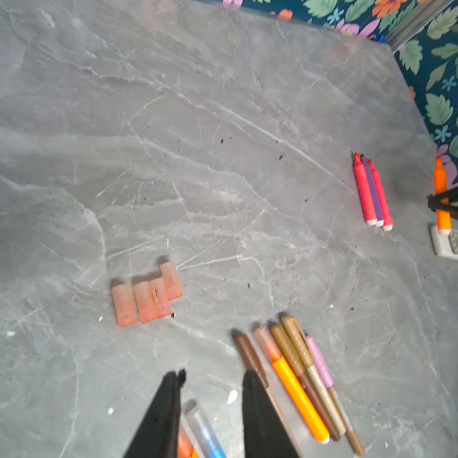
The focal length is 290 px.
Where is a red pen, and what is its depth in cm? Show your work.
Position in the image: (361, 173)
Edge pixels: (356, 153), (372, 224)
Size in pixels = √((372 - 356)² + (224 - 153)²) = 73 px
True size ≈ 12.0 cm
Depth = focal length · true size / size in pixels = 290 · 12.0 / 73 = 47.7 cm
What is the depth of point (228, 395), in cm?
29.8
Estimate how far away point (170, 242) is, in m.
0.322
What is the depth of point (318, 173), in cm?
46.1
